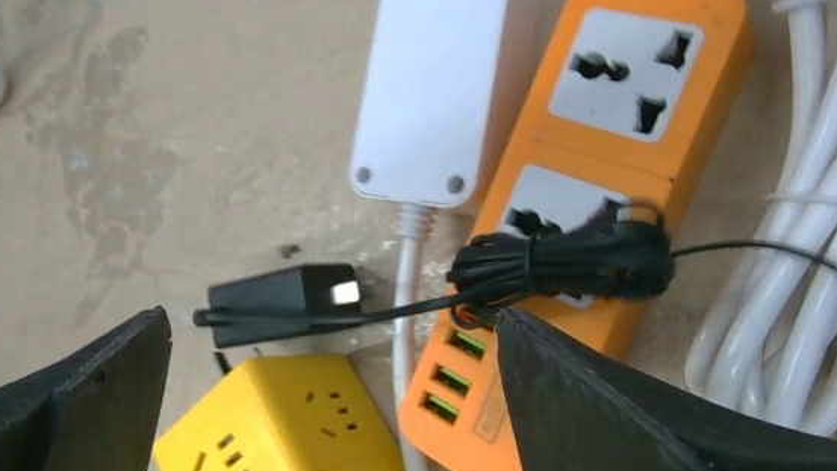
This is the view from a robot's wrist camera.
To slide the orange power strip to the horizontal centre of the photo, which way should it move, left or right?
left
If the orange power strip were shoved to the right across the picture, would it head toward the middle or the edge?
the edge
If a scanner read this picture from top to bottom, which of the orange power strip or the black plug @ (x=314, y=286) would get scanned first?
the orange power strip
